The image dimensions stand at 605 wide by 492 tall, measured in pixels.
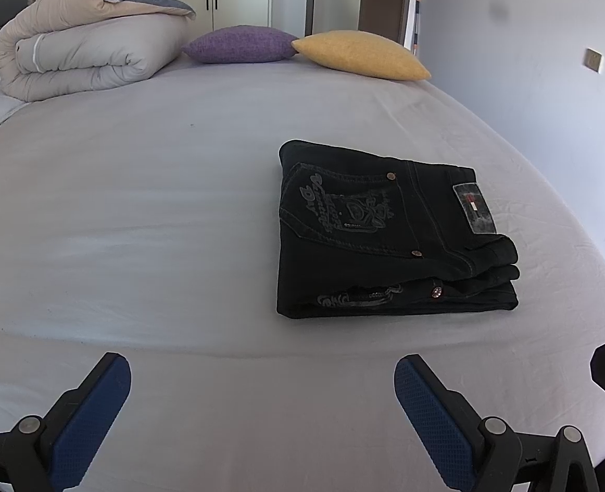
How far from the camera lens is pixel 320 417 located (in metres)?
0.205

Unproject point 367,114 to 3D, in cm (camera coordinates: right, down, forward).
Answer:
(15.3, -29.6, 67.2)

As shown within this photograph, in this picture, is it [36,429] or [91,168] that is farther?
[91,168]

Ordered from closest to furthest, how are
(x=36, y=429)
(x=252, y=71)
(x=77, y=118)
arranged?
(x=36, y=429) → (x=77, y=118) → (x=252, y=71)

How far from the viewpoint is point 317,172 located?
37.5cm

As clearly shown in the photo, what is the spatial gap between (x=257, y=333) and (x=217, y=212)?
16.9cm

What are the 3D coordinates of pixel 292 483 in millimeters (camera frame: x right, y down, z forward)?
(-2, 154, 166)

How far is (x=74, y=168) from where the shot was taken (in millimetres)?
429

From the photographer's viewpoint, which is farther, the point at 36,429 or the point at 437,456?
the point at 437,456

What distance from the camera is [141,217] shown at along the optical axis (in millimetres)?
346

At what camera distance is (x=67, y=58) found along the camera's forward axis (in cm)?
71.6

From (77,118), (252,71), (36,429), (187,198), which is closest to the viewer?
(36,429)

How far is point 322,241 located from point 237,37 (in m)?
1.031

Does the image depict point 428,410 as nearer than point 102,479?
Yes

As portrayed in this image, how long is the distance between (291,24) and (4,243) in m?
3.503

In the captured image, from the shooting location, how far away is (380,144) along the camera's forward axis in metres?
0.557

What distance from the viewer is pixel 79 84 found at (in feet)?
2.591

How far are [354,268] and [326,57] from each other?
91.4 cm

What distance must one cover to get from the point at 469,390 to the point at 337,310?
13.9 cm

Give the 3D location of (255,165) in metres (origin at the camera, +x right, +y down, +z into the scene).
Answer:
(-0.066, -0.117, 0.453)

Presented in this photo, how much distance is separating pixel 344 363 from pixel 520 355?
0.626ft

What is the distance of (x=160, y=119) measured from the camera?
58.6 centimetres

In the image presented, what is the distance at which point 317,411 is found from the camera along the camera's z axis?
207 mm
